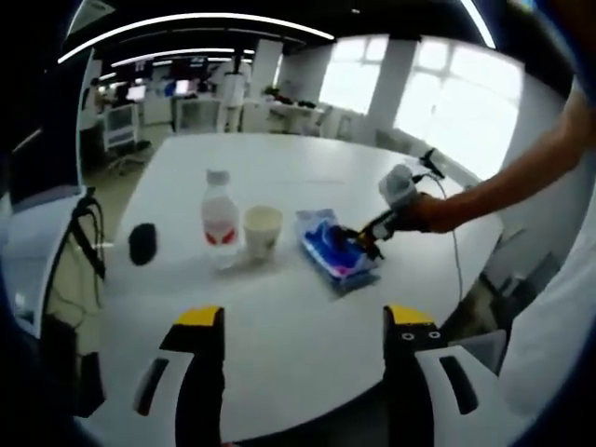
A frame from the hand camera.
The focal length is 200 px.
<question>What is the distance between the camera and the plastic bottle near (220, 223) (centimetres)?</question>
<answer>Approximately 25 cm.</answer>
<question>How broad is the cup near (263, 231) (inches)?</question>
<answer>Approximately 2 in.</answer>
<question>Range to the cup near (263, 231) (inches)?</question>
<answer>Approximately 12 in.</answer>
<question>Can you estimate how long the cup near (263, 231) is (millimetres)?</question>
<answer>Approximately 96 mm.</answer>
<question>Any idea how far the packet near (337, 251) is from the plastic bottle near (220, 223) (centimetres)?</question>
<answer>Approximately 23 cm.</answer>
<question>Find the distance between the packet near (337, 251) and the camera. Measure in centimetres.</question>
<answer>Approximately 38 cm.</answer>
